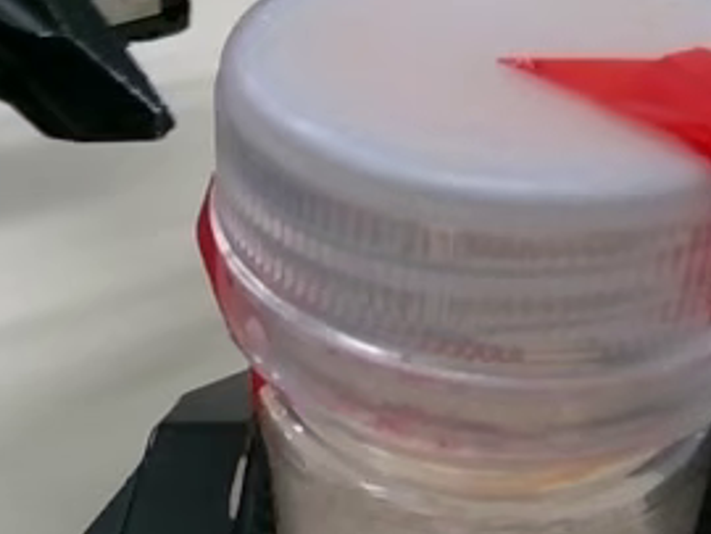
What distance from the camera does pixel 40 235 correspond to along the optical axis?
365 mm

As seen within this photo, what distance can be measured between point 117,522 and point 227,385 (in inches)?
0.71

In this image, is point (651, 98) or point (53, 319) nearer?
point (651, 98)

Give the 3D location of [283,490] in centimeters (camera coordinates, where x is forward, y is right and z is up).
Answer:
(7.6, -0.5, -1.7)

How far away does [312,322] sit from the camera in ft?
0.205

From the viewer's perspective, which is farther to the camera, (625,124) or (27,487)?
(27,487)

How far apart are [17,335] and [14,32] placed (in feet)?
0.619

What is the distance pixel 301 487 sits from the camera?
74 mm

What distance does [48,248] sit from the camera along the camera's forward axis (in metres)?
0.360

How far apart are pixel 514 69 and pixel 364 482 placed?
0.029 meters

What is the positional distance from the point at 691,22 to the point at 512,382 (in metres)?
0.029

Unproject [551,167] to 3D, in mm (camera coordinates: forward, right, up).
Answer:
(56, 11, 5)

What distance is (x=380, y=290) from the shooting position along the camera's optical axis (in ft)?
0.194

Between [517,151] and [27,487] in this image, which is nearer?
[517,151]

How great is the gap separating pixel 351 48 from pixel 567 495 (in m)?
0.033

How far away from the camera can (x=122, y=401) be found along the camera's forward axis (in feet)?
1.002

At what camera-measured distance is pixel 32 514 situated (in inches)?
10.71

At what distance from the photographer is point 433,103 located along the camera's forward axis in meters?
0.061

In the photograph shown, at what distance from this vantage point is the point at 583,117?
0.198ft

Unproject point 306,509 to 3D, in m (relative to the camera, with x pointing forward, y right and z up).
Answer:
(0.075, -0.004, -0.018)
